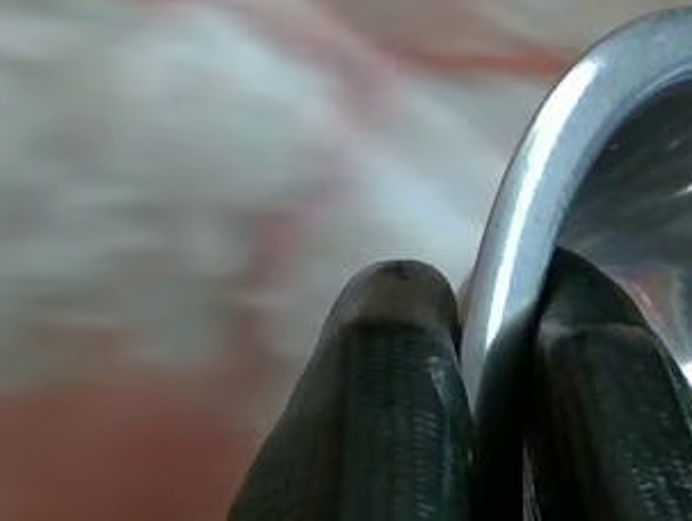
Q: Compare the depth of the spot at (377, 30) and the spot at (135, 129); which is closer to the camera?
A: the spot at (135, 129)
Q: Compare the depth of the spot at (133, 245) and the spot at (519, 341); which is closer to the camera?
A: the spot at (519, 341)
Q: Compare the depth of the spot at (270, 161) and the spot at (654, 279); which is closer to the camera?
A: the spot at (654, 279)
